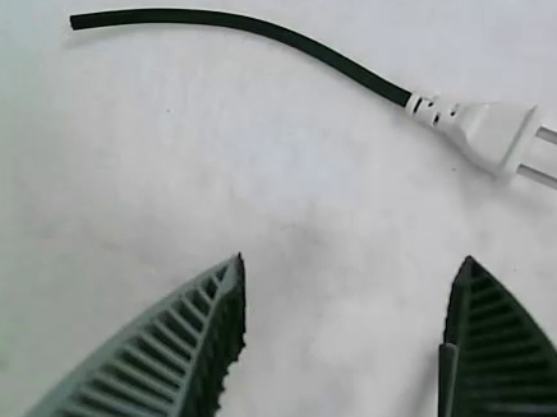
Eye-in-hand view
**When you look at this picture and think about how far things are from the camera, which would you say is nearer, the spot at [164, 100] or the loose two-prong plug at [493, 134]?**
The loose two-prong plug at [493, 134]

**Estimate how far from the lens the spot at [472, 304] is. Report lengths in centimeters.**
10.4 centimeters

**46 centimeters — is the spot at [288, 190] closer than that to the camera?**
Yes

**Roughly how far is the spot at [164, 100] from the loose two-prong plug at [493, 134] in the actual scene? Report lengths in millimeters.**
112 millimeters

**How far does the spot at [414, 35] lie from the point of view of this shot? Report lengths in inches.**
7.6 inches

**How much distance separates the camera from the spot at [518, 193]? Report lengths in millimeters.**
175 millimeters

